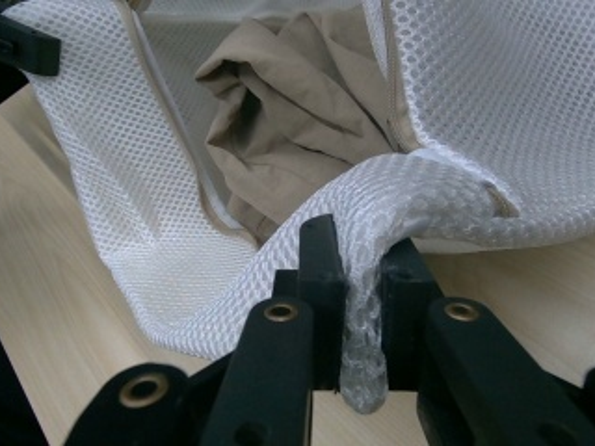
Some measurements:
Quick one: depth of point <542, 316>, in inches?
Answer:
8.5 inches
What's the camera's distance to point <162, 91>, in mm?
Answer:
244 millimeters
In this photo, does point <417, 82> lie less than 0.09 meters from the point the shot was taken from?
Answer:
no
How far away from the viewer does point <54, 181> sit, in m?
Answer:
0.413 meters
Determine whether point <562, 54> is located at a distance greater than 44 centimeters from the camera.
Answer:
no
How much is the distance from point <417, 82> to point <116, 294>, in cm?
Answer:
26.8 centimeters
